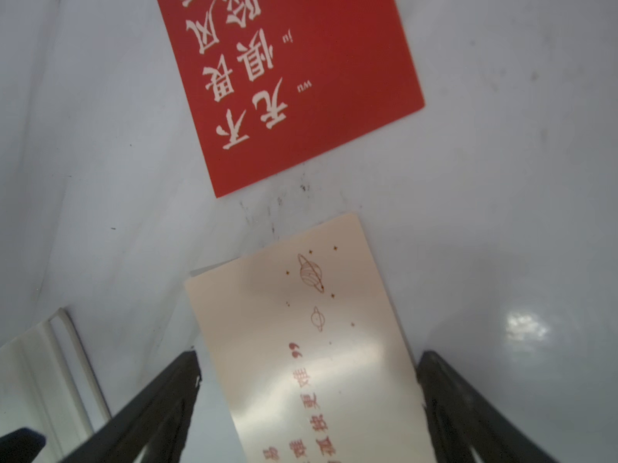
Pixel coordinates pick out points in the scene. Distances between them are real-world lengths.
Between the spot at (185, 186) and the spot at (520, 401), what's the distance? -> It's about 15.8 cm.
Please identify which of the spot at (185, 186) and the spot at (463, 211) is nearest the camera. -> I'd say the spot at (463, 211).
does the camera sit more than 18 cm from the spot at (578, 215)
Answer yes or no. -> No
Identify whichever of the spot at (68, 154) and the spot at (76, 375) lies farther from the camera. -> The spot at (76, 375), I'd say.
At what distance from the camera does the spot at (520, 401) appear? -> Around 9.1 cm.
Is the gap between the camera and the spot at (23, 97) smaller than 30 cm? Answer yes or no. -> Yes
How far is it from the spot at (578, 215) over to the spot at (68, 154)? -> It comes to 24.8 cm.
